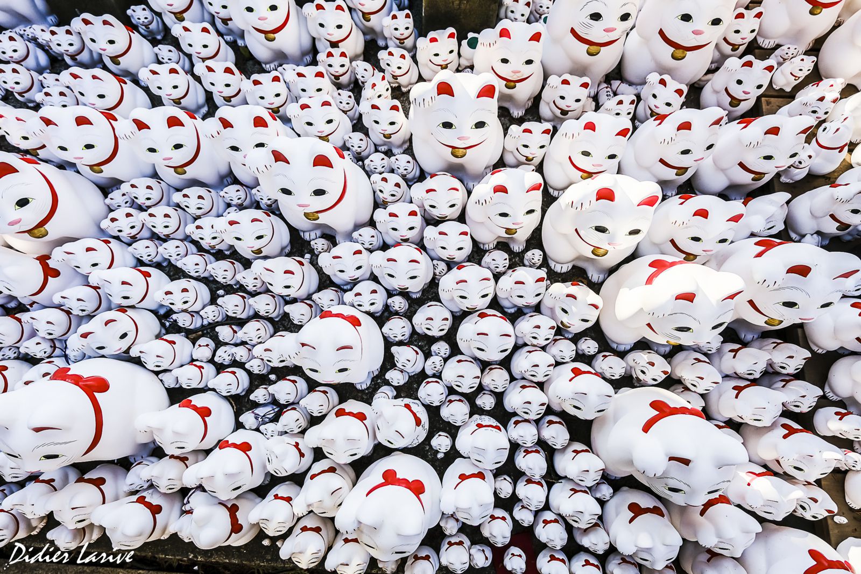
### Find the distance between the large cat figurine at <456, 125> and the red collar at <90, 394>. (Unit: centimeters) A rough figure will do.
Approximately 99 centimetres

### camera to the large cat figurine at <456, 125> distance pls
(Unit: centimeters) A rough figure will do.
Approximately 112 centimetres

### Work out which of the red collar at <90, 394> and the point at <258, 5> is closer to the camera.
The red collar at <90, 394>

### Find the distance between the point at <160, 134> and the camera. (Unit: centimeters) A rough figure will do.
Approximately 118 centimetres

### The point at <321, 489> to the point at <504, 373>, how far? (Unit: centimeters) A rough figure will do.
Approximately 48 centimetres

### How far is the point at <321, 489> from me, looking through this camera? (Unit: centimeters) A rough figure will do.
Approximately 110 centimetres

### Is the point at <504, 373> less than 60 centimetres out from the lens?
Nope

### For the log: distance between the point at <160, 134> and the point at <258, 5>? (Unit: centimeters) A rough figure will do.
Approximately 43 centimetres

